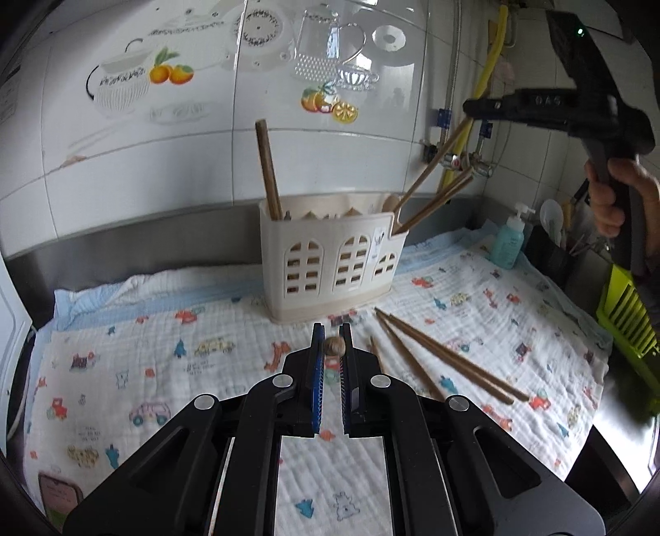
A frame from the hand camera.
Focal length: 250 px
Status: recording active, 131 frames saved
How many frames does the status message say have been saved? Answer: 131 frames
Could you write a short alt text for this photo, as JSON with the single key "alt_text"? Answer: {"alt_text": "A black gripper in front of a cream holder and several chopsticks on a cloth printed with little cars, with a tiled wall behind."}
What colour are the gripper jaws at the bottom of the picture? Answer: The gripper jaws are black.
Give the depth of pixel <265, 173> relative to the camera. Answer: 0.195 metres
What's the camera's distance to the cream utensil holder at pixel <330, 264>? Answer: 0.293 metres
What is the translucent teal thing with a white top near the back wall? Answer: A pump bottle
